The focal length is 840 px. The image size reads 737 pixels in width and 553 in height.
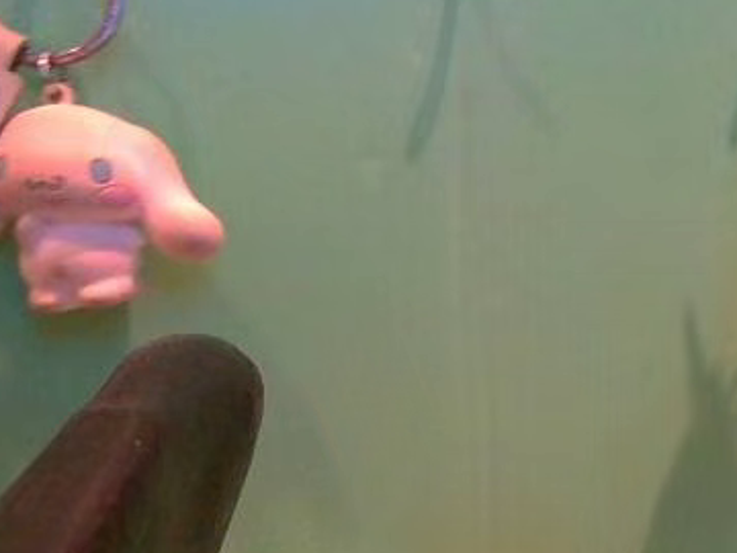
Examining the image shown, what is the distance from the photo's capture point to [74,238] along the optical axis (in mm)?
154

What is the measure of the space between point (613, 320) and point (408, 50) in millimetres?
86

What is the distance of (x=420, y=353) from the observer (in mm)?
198

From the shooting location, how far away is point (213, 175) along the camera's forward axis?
0.18m

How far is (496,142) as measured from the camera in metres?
0.20

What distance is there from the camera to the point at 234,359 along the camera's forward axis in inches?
3.78

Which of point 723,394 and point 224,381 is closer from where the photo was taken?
point 224,381

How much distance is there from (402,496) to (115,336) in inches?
3.05

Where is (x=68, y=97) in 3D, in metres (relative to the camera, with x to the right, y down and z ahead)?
(-0.056, -0.034, 0.164)

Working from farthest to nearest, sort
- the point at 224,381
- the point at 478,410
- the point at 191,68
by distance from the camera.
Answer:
1. the point at 478,410
2. the point at 191,68
3. the point at 224,381

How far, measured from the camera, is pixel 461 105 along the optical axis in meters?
0.19

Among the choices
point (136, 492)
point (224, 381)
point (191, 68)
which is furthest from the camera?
point (191, 68)

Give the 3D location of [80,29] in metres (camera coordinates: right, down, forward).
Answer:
(-0.055, -0.048, 0.169)

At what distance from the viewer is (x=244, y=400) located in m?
0.10

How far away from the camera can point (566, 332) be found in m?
0.21

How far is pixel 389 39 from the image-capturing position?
185mm

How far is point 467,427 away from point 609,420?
4.0 cm

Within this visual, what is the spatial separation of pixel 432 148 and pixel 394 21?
2.9cm

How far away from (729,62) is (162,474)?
0.616 ft

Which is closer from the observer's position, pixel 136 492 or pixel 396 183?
pixel 136 492

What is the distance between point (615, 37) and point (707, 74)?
28 millimetres

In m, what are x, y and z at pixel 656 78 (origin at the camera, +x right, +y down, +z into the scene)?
(0.072, -0.049, 0.202)

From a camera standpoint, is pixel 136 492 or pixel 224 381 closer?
pixel 136 492
